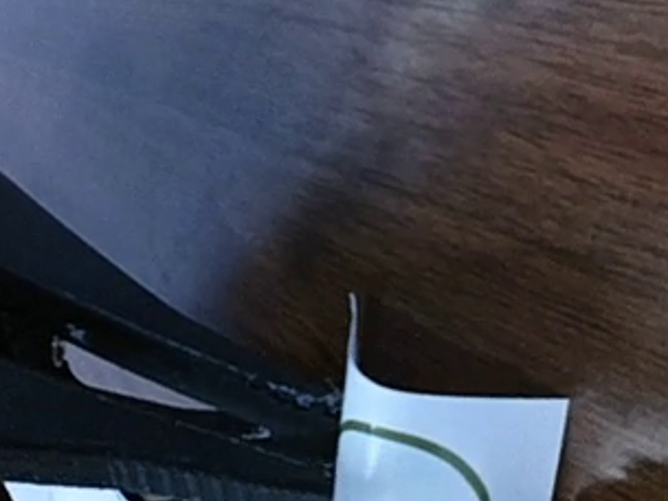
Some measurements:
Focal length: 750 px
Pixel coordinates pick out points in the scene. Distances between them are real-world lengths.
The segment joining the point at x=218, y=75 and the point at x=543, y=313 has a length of 9 cm.
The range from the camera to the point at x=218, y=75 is 16 cm.
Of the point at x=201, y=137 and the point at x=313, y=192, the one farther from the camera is the point at x=201, y=137.
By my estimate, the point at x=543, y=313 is 10 cm from the camera.
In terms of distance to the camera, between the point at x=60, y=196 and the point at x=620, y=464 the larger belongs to the point at x=60, y=196.
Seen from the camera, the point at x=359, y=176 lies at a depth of 13 cm.
